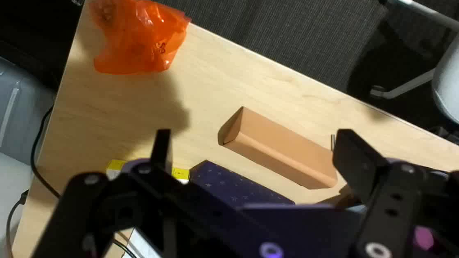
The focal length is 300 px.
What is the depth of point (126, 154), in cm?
49.9
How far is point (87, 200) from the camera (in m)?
0.097
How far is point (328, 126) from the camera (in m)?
0.467
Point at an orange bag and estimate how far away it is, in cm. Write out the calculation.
Position in the image: (143, 26)
Edge pixels: (104, 35), (185, 29)
Apparent size = √((185 − 104)² + (35 − 29)²) = 81 px
Physical size ≈ 11.5 cm
Distance = focal length × physical size / apparent size = 300 × 11.5 / 81 = 42.6 cm
